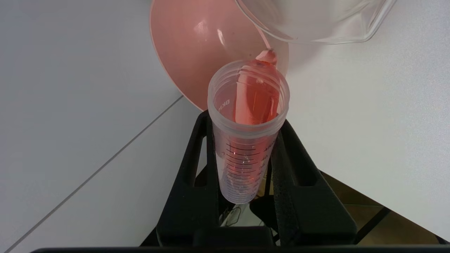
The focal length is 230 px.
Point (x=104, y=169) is 0.193 meters above the table.
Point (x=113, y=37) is 0.088 meters above the table.
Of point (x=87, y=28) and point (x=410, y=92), point (x=410, y=92) is lower.
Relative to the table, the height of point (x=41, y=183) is 0.256 meters.
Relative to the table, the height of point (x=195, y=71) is 0.051 meters.
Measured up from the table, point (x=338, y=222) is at 0.180 meters.
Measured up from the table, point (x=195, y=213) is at 0.201 meters.
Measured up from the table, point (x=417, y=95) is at 0.000 meters.
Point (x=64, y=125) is 0.192 meters above the table.
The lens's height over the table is 0.213 meters.
